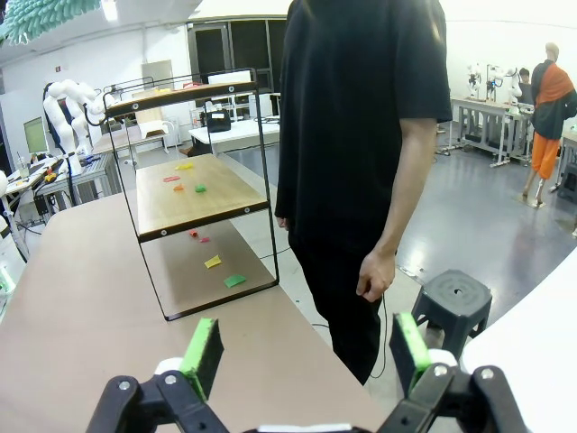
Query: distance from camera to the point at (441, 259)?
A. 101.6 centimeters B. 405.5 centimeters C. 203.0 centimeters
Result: C. 203.0 centimeters
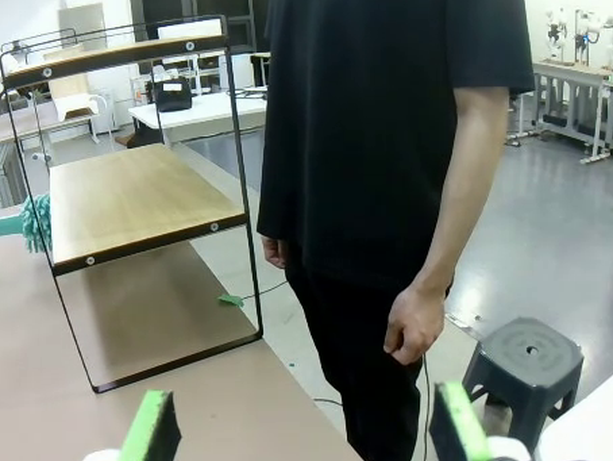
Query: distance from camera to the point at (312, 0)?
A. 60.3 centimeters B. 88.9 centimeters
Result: A. 60.3 centimeters
